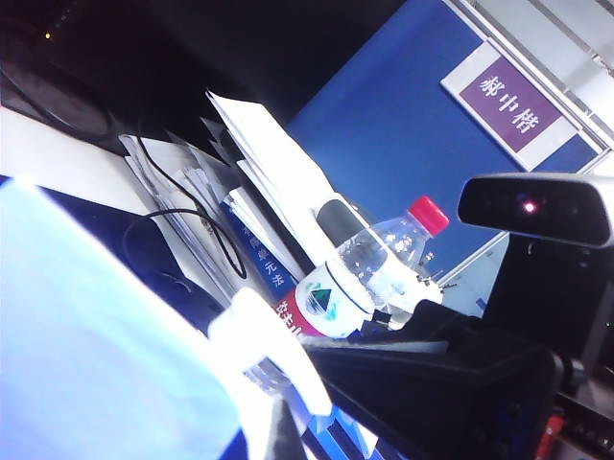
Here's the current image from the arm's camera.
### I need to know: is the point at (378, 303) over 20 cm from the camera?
Yes

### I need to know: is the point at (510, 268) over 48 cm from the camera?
No

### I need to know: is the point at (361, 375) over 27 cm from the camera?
No

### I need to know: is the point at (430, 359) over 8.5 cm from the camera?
Yes

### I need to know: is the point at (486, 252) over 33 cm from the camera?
Yes

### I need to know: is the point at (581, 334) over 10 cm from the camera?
Yes

